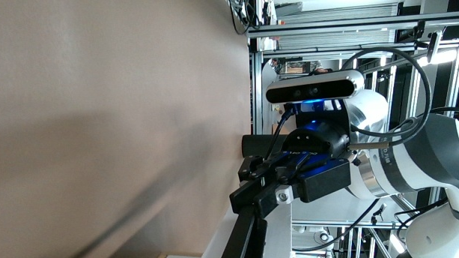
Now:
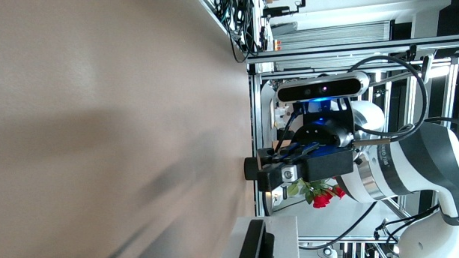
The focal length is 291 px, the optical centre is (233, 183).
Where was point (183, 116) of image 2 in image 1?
[177, 78]
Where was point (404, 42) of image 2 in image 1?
[413, 18]
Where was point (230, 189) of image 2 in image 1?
[226, 164]
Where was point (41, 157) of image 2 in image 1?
[5, 85]
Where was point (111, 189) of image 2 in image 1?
[91, 138]
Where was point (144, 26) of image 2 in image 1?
out of view
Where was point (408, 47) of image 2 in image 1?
[416, 23]
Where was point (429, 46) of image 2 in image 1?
[438, 23]
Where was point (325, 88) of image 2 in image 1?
moved
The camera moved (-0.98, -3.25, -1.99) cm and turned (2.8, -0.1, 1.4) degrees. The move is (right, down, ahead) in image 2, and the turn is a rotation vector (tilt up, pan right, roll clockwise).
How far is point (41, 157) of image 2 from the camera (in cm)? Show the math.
Same point in image 1: (5, 85)
Lens distortion: small
Without the rotation = (5, 85) rotated by (-2.8, 0.1, -1.4) degrees = (7, 106)
Disparity in y = 106 - 157 = -51 px
Pixels from centre = 106 - 183 = -77 px
Depth = (focal length * move down - pixels from centre * move ahead) / disparity = (291 * (-3.25) - (-77) * (-1.99)) / (-51) = (-945.75 - 153.23) / (-51) = -1098.98 / (-51) = 21.5 cm
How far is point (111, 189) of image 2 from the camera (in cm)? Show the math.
Same point in image 1: (91, 138)
Lens distortion: small
Without the rotation = (91, 138) rotated by (-2.8, 0.1, -1.4) degrees = (92, 156)
Disparity in y = 156 - 189 = -33 px
Pixels from centre = 156 - 183 = -27 px
Depth = (focal length * move down - pixels from centre * move ahead) / disparity = (291 * (-3.25) - (-27) * (-1.99)) / (-33) = (-945.75 - 53.73) / (-33) = -999.48 / (-33) = 30.3 cm
